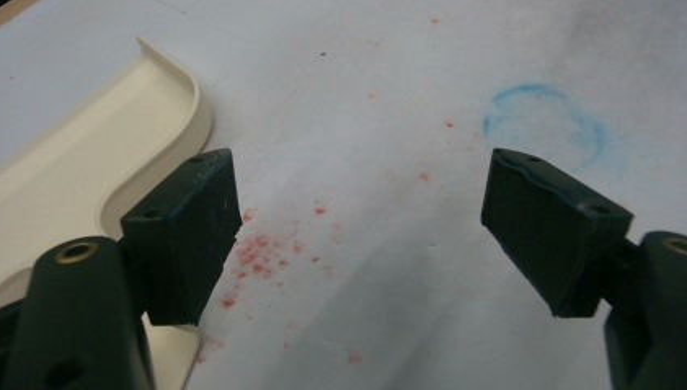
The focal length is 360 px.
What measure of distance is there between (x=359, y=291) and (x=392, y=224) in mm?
29

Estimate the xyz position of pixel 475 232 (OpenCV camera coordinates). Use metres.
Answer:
(0.050, 0.014, 0.133)

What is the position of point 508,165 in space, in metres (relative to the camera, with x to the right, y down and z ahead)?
(0.042, -0.008, 0.090)

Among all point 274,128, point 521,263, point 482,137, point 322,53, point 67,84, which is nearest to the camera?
point 521,263

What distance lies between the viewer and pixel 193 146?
171mm

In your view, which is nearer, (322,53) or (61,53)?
(322,53)

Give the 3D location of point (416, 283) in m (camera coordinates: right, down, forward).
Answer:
(0.027, 0.032, 0.128)

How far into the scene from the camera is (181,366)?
128 mm

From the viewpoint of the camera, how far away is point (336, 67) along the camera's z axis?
0.620ft

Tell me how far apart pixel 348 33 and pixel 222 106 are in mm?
82

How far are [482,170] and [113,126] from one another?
197 mm

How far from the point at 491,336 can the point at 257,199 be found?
107 millimetres

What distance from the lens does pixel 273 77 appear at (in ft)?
0.640

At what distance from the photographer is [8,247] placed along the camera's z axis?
17.1 cm

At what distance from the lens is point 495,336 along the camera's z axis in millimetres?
115

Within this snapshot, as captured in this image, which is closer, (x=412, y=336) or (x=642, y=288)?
(x=642, y=288)

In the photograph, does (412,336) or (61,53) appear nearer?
(412,336)

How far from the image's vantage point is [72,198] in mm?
179

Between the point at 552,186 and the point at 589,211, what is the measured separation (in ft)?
0.033

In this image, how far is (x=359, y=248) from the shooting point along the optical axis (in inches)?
5.45

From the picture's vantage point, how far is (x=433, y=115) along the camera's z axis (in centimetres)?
16.2

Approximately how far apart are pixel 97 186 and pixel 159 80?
0.236 feet

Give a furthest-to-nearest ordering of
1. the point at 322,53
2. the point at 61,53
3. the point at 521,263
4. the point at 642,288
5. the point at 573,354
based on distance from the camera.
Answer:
the point at 61,53 → the point at 322,53 → the point at 573,354 → the point at 521,263 → the point at 642,288
